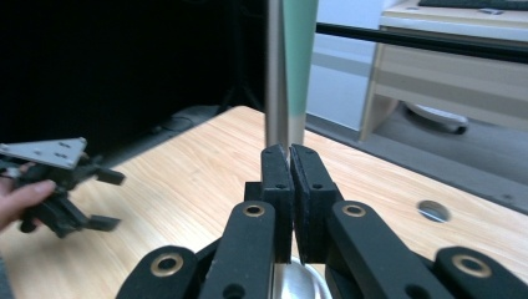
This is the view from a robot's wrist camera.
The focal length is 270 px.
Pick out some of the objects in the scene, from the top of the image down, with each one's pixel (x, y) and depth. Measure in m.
- wooden desk: [486, 90]; 1.211 m
- wooden desk: [183, 191]; 0.514 m
- metal grommet: [351, 209]; 0.087 m
- metal grommet: [254, 209]; 0.087 m
- metal grommet: [166, 264]; 0.068 m

